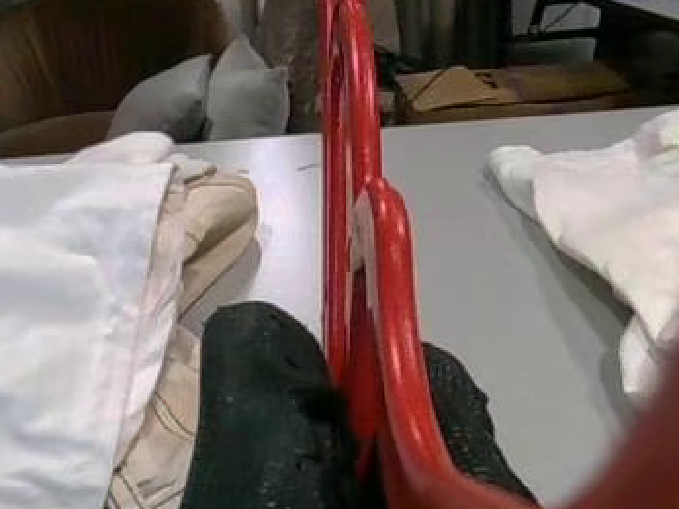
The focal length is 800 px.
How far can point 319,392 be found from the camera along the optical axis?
7.6 centimetres

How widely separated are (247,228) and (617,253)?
22.4 cm

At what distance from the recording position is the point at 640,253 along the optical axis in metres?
0.426

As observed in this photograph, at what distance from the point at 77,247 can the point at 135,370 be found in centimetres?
4.7

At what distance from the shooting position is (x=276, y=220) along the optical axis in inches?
21.72

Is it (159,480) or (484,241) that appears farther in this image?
(484,241)

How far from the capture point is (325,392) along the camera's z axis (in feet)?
0.250

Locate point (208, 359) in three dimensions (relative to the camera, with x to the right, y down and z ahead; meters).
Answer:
(-0.014, 0.011, 0.085)

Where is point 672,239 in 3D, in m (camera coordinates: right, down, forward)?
(0.179, -0.007, 0.446)

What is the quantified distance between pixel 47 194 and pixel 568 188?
14.12 inches

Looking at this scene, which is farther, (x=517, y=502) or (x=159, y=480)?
(x=159, y=480)

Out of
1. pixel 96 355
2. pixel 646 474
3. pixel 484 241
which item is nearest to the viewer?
pixel 646 474

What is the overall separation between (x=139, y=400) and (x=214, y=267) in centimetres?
20.1

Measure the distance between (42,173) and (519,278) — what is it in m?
0.273

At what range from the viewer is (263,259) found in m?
0.492

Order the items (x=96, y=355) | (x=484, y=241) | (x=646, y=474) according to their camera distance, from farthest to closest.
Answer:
(x=484, y=241), (x=96, y=355), (x=646, y=474)

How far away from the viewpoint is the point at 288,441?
6.9 cm

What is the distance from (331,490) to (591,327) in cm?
35.6

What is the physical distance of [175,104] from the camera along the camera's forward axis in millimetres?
1376

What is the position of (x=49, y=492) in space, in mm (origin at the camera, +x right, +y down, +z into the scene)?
(-82, 67, 215)

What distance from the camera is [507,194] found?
56.3 cm

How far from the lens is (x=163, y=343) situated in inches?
11.21
